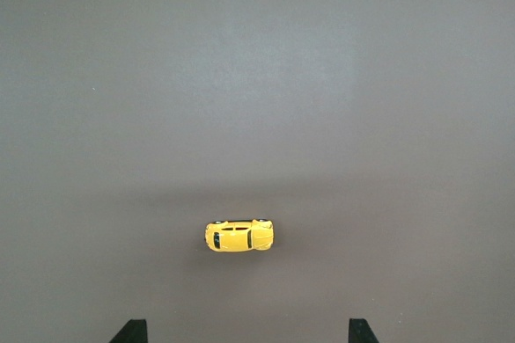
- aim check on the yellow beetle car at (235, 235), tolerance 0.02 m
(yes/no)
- No.
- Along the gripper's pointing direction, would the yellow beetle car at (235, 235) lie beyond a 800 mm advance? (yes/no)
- No.
